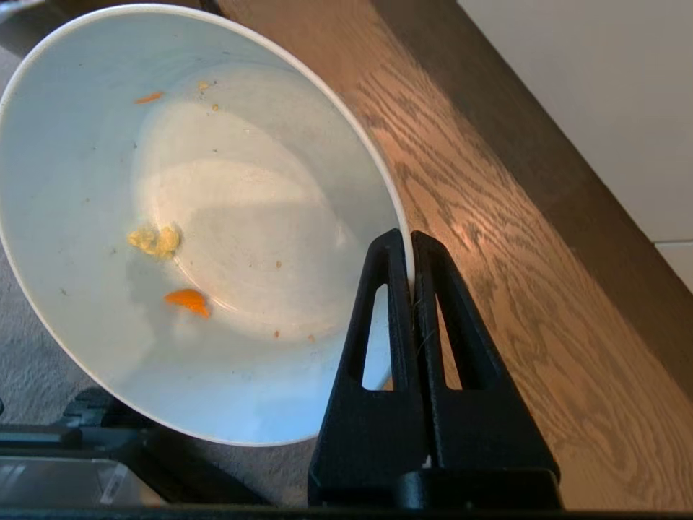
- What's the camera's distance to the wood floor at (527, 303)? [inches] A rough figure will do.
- 26in
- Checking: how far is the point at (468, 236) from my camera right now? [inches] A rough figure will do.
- 26in
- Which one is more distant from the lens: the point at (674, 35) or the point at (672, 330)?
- the point at (672, 330)
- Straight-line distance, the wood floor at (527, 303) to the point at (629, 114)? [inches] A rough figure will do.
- 12in
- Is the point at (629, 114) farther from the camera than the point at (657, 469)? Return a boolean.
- false
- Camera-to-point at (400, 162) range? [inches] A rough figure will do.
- 26in
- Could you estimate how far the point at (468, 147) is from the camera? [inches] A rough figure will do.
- 26in
